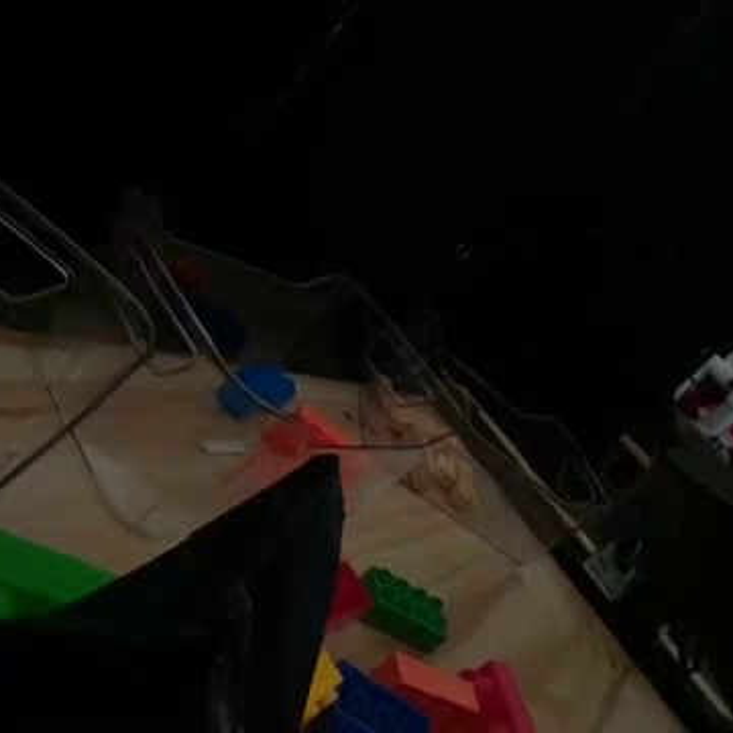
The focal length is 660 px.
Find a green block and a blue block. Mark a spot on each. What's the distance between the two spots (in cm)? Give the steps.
Green block: at (406, 613), depth ≈ 42.5 cm
Blue block: at (365, 703), depth ≈ 34.0 cm
Gap in the image plane ≈ 2.3 cm
Depth gap = 42.5 - 34.0 = 8.5 cm
Straight-line distance = sqrt(gap in the image plane^2 + depth gap^2) = sqrt(2.3^2 + 8.5^2) = 8.8 cm
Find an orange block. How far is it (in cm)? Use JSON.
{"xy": [436, 691], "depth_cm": 37.3}
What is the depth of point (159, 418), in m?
0.423
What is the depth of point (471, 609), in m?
0.549
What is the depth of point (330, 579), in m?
0.095
